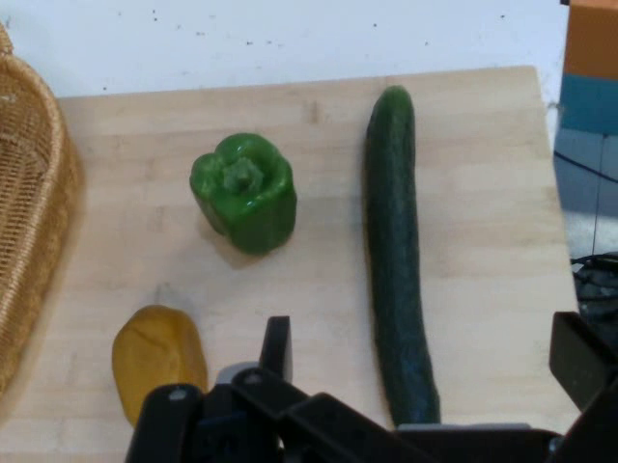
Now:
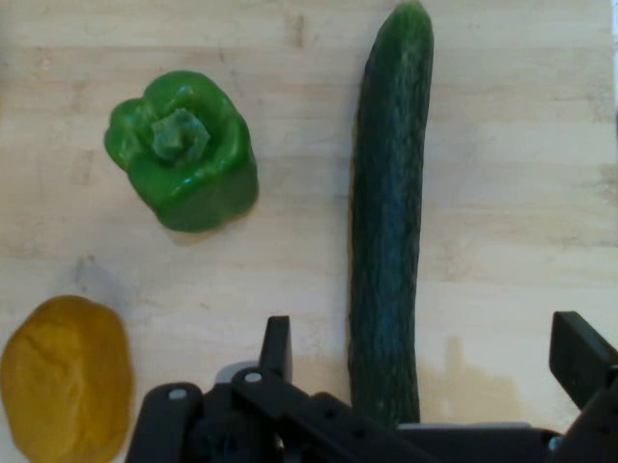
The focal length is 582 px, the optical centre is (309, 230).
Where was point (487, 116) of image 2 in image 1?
[458, 160]
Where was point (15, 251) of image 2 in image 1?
[105, 284]
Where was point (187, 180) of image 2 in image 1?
[250, 203]
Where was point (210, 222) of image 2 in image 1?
[261, 243]
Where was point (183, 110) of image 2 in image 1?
[244, 159]
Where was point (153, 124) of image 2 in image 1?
[223, 169]
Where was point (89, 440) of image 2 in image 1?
hidden
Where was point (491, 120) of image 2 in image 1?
[461, 163]
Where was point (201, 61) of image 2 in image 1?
hidden
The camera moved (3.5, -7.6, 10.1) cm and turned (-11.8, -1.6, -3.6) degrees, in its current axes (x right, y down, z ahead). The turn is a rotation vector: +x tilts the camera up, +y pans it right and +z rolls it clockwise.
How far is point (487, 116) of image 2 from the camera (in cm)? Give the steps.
Same point in image 1: (458, 160)
Lens distortion: small
With the camera's turn undone = (458, 160) rotated by (11.8, 1.6, 3.6) degrees = (491, 43)
Shift in y = 43 - 116 = -73 px
Pixels from centre = 43 - 230 = -187 px
Depth = (focal length * move down - pixels from centre * move ahead) / shift = (582 * (-7.6) - (-187) * 10.1) / (-73) = (-4423.2 - (-1888.7)) / (-73) = -2534.5 / (-73) = 34.7 cm
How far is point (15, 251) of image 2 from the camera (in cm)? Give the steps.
Same point in image 1: (105, 284)
Lens distortion: small
With the camera's turn undone = (105, 284) rotated by (11.8, 1.6, 3.6) degrees = (123, 151)
Shift in x = 123 - 15 = 108 px
Pixels from centre = 123 - 309 = -186 px
Depth = (focal length * move right - pixels from centre * move ahead) / shift = (582 * 3.5 - (-186) * 10.1) / 108 = (2037 - (-1878.6)) / 108 = 3915.6 / 108 = 36.3 cm
